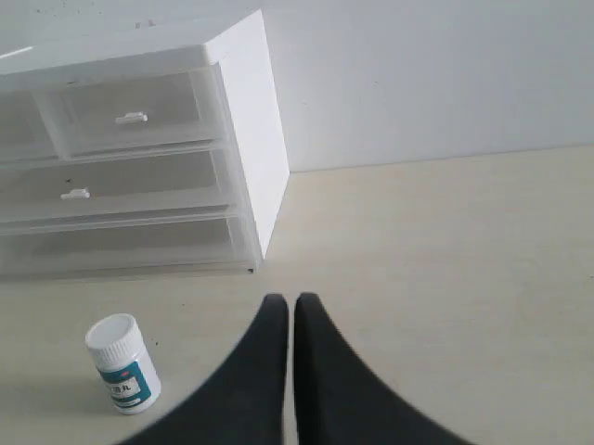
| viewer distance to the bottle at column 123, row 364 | 0.332 meters |
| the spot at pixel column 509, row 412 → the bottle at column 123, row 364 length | 0.266 meters |
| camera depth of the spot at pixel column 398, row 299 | 0.418 meters |
